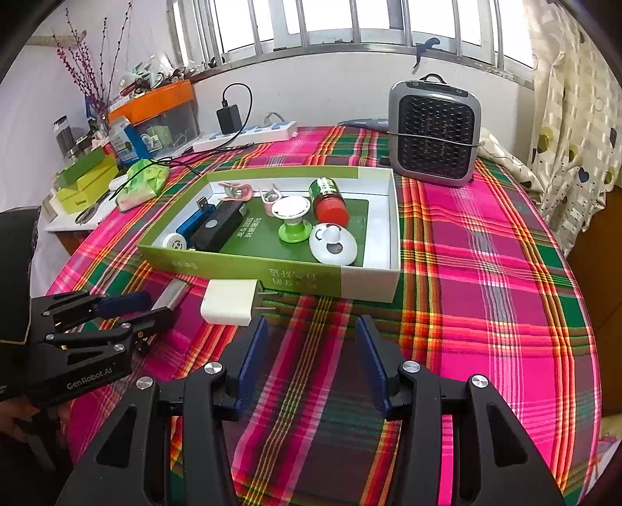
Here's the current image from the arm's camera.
Query: If you stretched a string from the point at (441, 332) straight to the point at (308, 402), how long would it be? I need it in millimetres.
Result: 98
Query: between the point at (441, 332) and the point at (326, 225) which is further from camera
Result: point at (326, 225)
Query: Where along the depth axis is the point at (308, 402), counting from the camera? I need it in millimetres.
Result: 123
